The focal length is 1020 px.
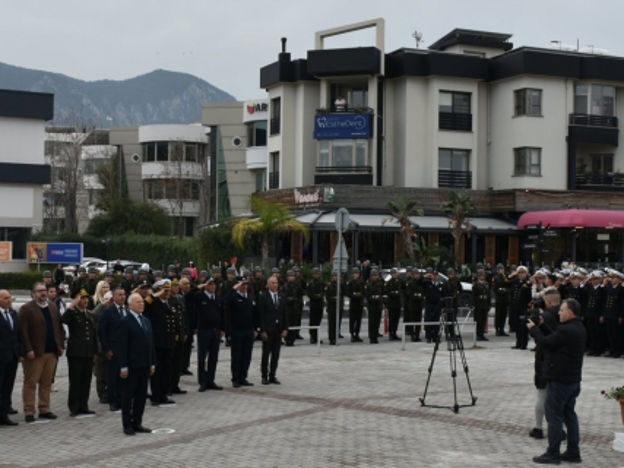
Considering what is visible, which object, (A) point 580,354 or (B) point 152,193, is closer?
(A) point 580,354

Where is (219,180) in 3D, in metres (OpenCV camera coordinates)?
(-6.68, -3.87, 74.25)

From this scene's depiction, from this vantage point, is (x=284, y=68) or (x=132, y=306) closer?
(x=132, y=306)

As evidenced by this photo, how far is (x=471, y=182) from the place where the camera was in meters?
53.1

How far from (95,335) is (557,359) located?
268 inches

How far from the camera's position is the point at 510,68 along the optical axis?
5237 cm

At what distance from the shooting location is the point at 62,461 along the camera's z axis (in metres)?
11.0

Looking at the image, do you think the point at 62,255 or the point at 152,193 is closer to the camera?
the point at 62,255

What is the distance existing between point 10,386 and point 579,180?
44.7m

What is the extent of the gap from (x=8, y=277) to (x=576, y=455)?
115 feet

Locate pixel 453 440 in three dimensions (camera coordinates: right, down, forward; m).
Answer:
(1.69, 2.47, 12.21)

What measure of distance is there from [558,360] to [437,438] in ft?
7.51

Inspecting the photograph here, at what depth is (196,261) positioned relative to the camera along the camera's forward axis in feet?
166

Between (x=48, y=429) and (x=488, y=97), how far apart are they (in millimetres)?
44164

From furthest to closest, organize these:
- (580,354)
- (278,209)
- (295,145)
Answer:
(295,145)
(278,209)
(580,354)

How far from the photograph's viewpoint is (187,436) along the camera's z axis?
1256 cm

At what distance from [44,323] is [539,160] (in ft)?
137

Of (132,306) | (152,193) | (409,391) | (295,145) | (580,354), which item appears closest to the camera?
(580,354)

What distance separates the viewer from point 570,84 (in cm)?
5323

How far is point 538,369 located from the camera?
12080mm

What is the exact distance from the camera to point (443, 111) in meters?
52.5

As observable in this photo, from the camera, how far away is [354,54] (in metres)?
51.5

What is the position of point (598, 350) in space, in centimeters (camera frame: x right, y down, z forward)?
(643, 261, 2297)
